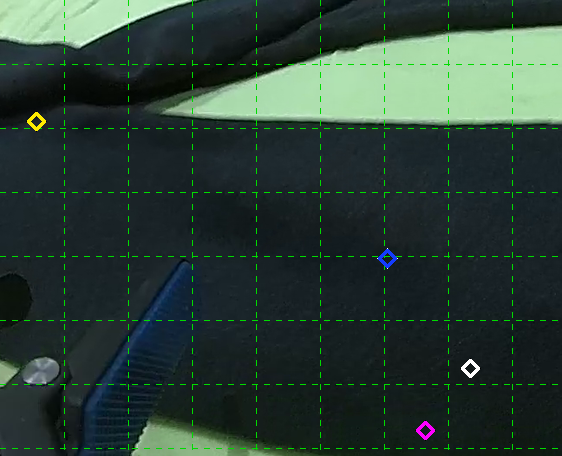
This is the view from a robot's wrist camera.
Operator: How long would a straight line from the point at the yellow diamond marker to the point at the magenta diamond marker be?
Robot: My estimate is 10.4 in.
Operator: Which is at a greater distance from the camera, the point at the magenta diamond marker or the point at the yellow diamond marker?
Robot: The point at the yellow diamond marker, it's more distant.
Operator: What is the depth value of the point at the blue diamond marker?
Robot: Its depth is about 6.1 in.
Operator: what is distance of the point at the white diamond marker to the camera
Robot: Roughly 5.1 in from the viewpoint.
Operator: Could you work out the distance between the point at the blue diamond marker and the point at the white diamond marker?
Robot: 1.7 in or so.
